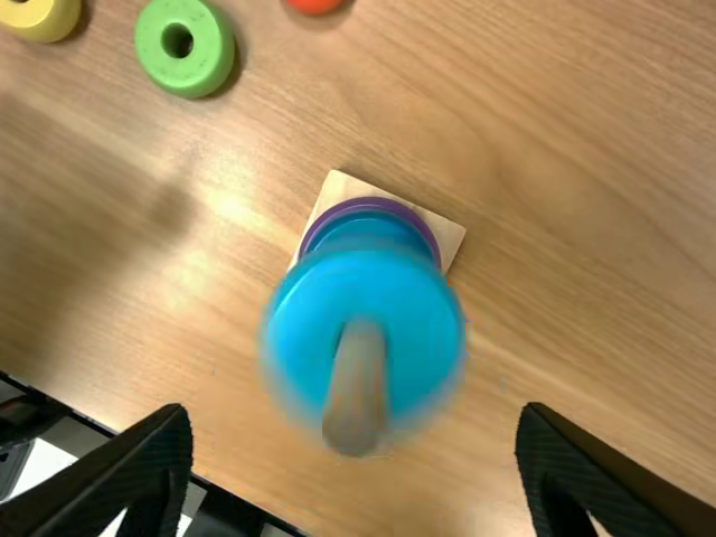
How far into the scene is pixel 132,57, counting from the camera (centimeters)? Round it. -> Depth: 25 cm.
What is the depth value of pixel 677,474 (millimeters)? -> It's 289 mm away.
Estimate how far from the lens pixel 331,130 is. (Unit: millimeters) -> Roughly 254 mm from the viewpoint.
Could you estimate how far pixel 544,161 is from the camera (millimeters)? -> About 252 mm from the camera.
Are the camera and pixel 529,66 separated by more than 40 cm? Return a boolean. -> false
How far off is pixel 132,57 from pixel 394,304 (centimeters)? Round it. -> It comes to 23 cm.
